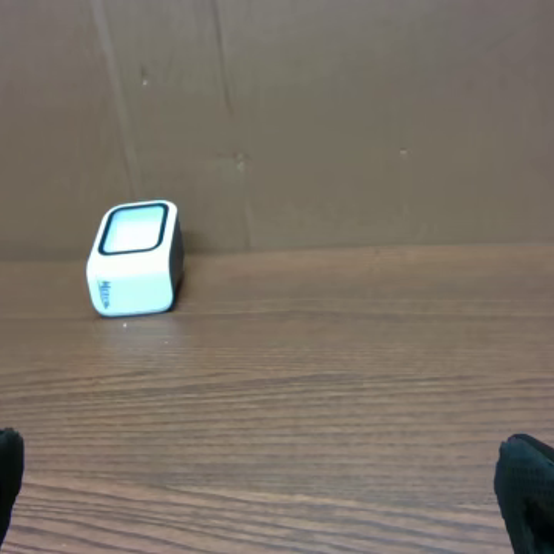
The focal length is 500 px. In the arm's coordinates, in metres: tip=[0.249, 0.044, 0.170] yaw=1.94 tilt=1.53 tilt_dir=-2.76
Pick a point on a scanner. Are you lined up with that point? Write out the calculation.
Scanner: at (137, 257)
Spot straight below the gripper: below the picture
Error right in the picture: about -0.148 m
Error up in the picture: about 0.399 m
Picture right, in the arm's axes = (cos(yaw), sin(yaw)) = (cos(1.94), sin(1.94)) = (-0.361, 0.933)
Picture up, in the arm's axes = (-sin(yaw), cos(yaw)) = (-0.933, -0.361)
Move = error right * picture right + error up * picture up = -0.148 * (-0.361, 0.933) + 0.399 * (-0.933, -0.361) = (-0.319, -0.282) m
Goal = tip + move = (0.249, 0.044) + (-0.319, -0.282) = (-0.070, -0.238) m
Distance to move = sqrt((-0.319)^2 + (-0.282)^2) = 0.426 m
Lined up (within 0.02 m)? 0.426 >= 0.02, so no
